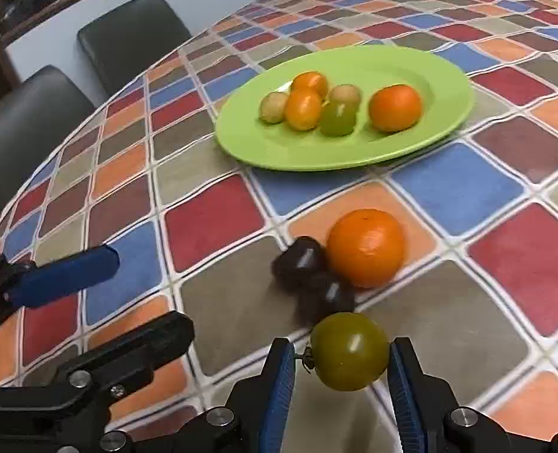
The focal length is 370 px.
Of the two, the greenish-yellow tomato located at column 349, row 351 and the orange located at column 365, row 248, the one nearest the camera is the greenish-yellow tomato.
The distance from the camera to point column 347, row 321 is 114 millimeters.
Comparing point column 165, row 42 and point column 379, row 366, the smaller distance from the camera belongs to point column 379, row 366.
